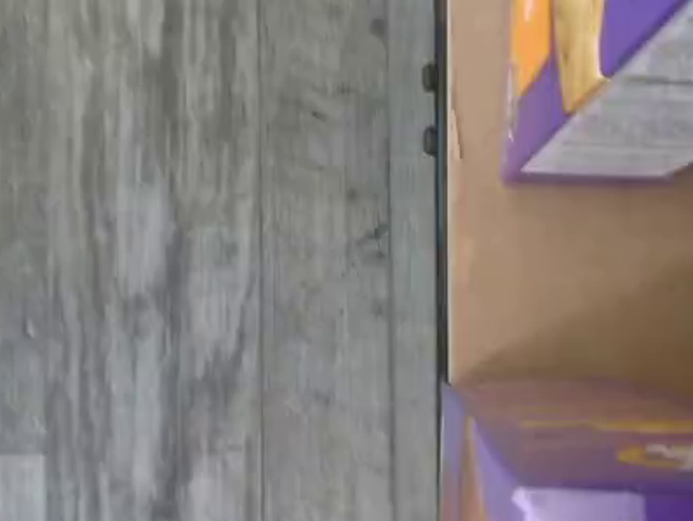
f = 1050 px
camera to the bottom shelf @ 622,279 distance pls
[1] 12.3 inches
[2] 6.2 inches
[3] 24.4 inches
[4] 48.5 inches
1
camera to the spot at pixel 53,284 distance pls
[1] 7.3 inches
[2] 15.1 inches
2
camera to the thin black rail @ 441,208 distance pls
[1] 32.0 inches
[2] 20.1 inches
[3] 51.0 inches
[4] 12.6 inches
4
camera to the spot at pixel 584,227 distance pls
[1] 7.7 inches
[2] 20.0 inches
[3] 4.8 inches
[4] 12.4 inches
4
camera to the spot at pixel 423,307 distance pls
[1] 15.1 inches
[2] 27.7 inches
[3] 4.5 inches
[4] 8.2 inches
1
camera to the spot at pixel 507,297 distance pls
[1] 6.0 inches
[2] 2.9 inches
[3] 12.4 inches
3
